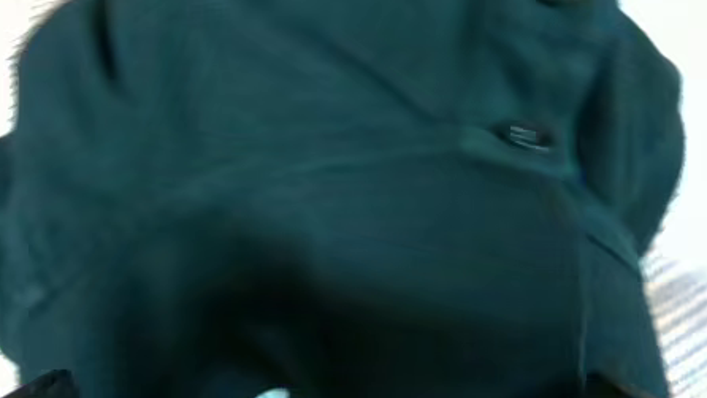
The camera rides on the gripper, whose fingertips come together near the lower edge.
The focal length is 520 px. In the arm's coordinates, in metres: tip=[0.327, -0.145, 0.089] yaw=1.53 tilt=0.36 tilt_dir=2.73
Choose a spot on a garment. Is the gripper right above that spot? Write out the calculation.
Garment: at (317, 194)
Spot straight below the gripper: (319, 362)
Error right in the image ~ 0.000 m
Error up in the image ~ 0.036 m
Image right, in the arm's axes = (cos(yaw), sin(yaw)) = (cos(1.53), sin(1.53)) = (0.041, 0.999)
Image up, in the arm's axes = (-sin(yaw), cos(yaw)) = (-0.999, 0.041)
Move = error right * image right + error up * image up = 0.000 * (0.041, 0.999) + 0.036 * (-0.999, 0.041) = (-0.036, 0.001) m
New position = tip + move = (0.327, -0.145) + (-0.036, 0.001) = (0.291, -0.144) m
Length of the move = sqrt((-0.036)**2 + 0.001**2) = 0.036 m
Lined up (within 0.02 m)? 0.036 >= 0.02, so no
